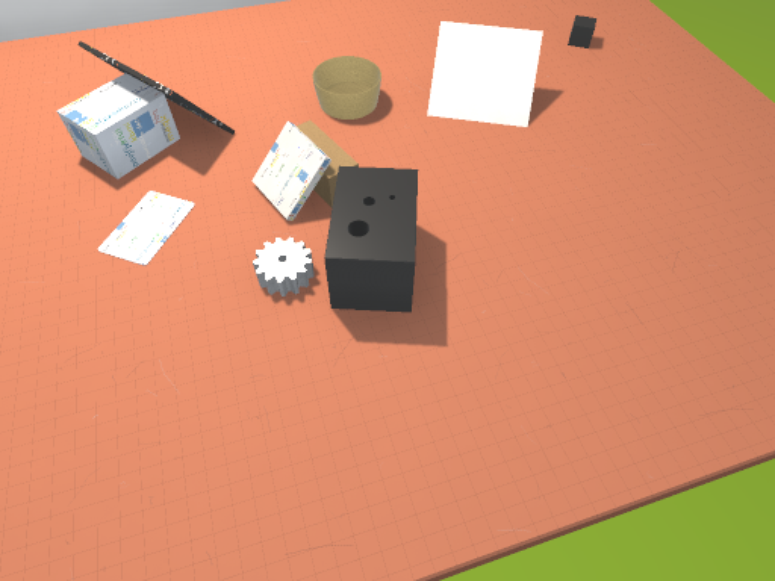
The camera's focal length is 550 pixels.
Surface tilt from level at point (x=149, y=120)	90°
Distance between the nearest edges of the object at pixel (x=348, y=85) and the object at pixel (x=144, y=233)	19.0 centimeters
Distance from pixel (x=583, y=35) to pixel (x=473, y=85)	20.4 centimeters
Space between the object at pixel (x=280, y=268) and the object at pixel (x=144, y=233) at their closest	9.8 centimeters
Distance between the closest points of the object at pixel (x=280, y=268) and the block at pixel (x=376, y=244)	2.0 centimeters
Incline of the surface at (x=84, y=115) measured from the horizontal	1°
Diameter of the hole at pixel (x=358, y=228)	1.8 centimeters
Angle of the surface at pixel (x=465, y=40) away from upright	49°
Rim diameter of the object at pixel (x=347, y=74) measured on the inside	7.6 centimeters
